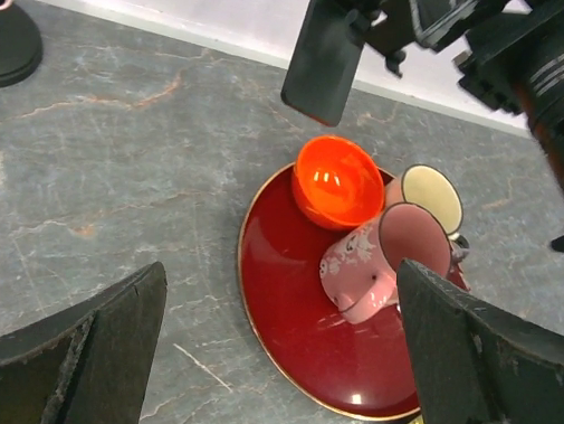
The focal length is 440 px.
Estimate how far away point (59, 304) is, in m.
0.372
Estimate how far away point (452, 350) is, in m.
0.102
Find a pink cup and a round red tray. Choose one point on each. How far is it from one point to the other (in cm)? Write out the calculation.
Pink cup: at (359, 267), depth ~ 42.0 cm
Round red tray: at (353, 368), depth ~ 46.1 cm
Offset in the image plane ~ 11.1 cm
Depth offset = 46.1 - 42.0 = 4.1 cm
Distance = sqrt(offset in the image plane**2 + depth offset**2) = sqrt(11.1**2 + 4.1**2) = 11.8 cm
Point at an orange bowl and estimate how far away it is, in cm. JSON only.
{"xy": [338, 189], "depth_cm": 51.2}
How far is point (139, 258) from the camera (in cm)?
41.7
